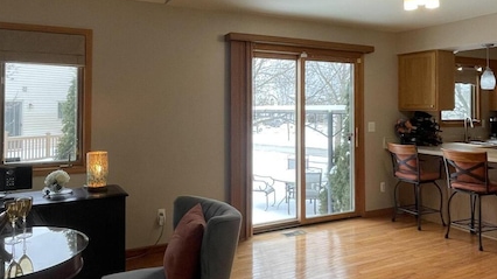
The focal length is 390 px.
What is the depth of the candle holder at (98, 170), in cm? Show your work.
Edge pixels: (97, 150), (97, 189)
True size ≈ 32.1 cm
Apparent size = 189 - 150 = 39 px
Distance from the camera = focal length · true size / apparent size = 390 · 32.1 / 39 = 321.0 cm
